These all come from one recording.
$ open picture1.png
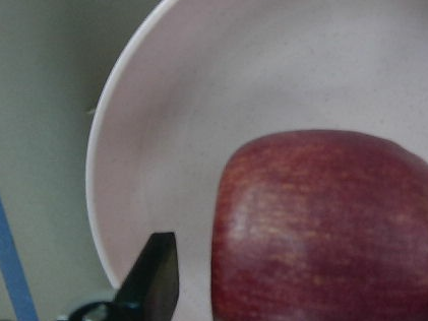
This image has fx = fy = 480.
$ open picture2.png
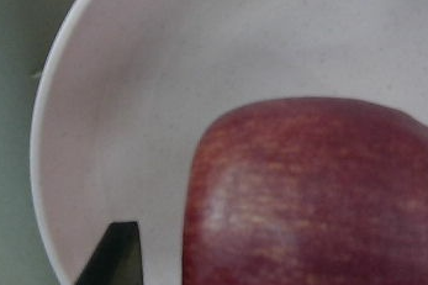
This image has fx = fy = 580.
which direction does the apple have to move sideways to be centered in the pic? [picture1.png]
left
